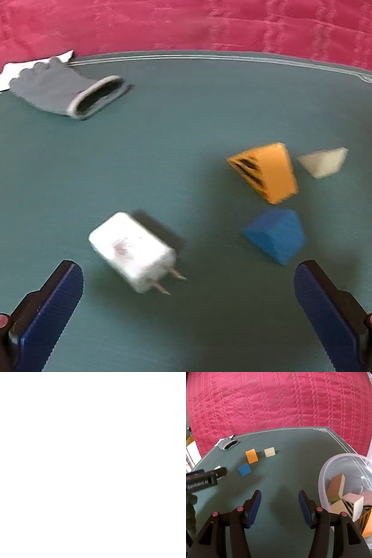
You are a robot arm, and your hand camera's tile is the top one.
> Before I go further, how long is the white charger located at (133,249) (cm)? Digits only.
4.9
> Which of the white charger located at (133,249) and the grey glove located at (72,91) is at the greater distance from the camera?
grey glove
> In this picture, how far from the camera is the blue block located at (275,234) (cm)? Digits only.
16.3
